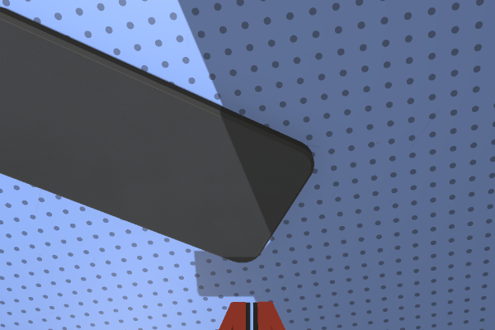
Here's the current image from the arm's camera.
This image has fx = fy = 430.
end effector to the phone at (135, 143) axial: 0.072 m
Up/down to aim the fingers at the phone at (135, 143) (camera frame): Up
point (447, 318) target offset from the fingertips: 0.105 m right, then 0.094 m down, then 0.073 m forward
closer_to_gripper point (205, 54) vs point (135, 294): Point (205, 54)
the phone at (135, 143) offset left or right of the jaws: 0.046 m left
